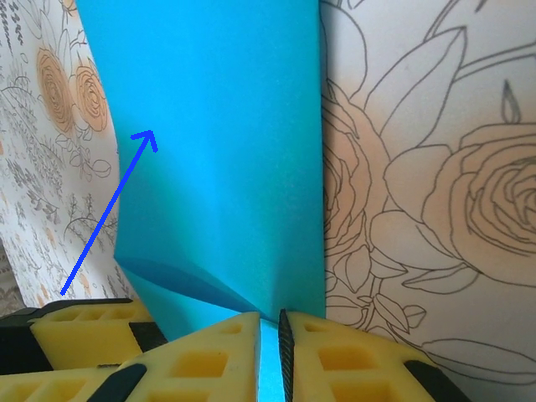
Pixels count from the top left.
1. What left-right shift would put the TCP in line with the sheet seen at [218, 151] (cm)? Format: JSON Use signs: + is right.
{"right_cm": -1.5}
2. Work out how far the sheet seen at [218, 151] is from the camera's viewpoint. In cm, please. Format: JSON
{"estimate_cm": 8.8}
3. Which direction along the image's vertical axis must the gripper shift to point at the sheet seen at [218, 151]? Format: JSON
{"estimate": "up"}
